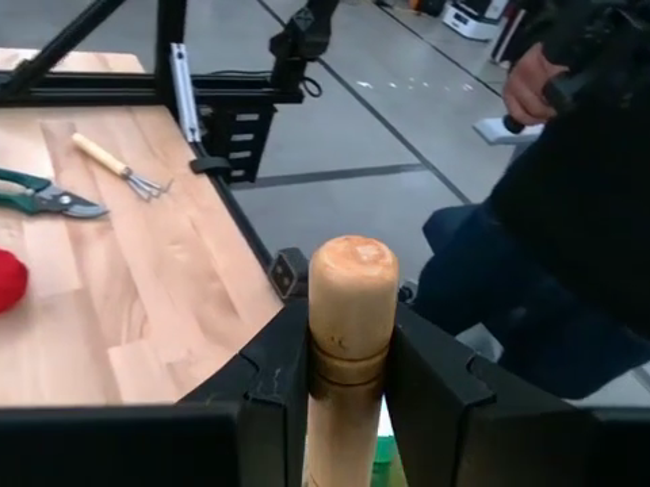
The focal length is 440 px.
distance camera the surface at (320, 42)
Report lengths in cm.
79.3 centimetres
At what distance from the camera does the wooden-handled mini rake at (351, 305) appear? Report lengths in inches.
3.3 inches
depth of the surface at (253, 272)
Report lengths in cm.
54.1 centimetres
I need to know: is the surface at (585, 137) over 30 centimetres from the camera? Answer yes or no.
Yes
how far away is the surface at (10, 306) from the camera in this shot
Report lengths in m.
0.390 metres
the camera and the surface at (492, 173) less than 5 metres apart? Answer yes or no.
Yes
